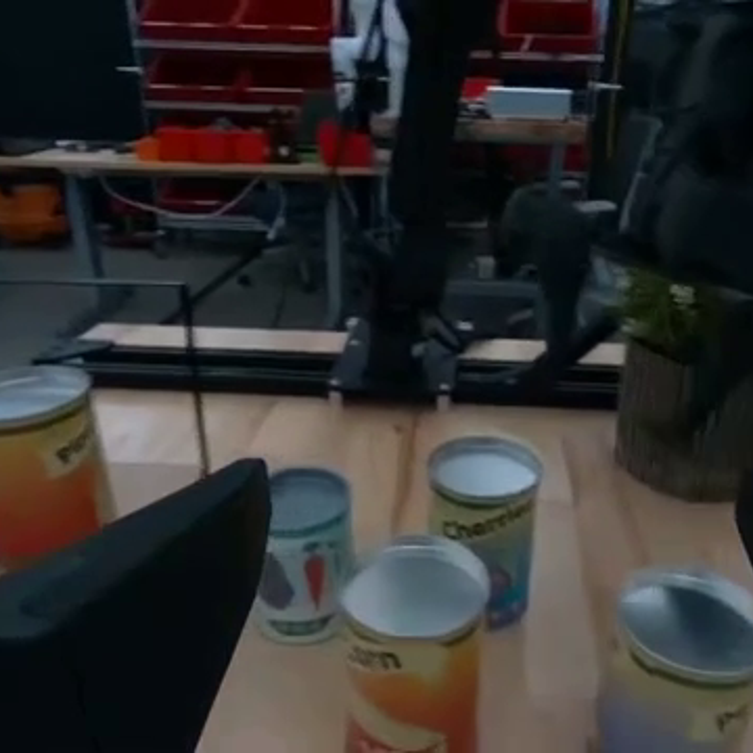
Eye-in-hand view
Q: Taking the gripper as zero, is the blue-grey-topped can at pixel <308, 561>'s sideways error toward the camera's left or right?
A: left
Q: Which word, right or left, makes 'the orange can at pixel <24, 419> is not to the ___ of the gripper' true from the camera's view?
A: right
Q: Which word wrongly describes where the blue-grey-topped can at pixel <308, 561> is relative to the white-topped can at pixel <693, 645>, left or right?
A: right
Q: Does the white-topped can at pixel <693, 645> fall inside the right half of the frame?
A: yes
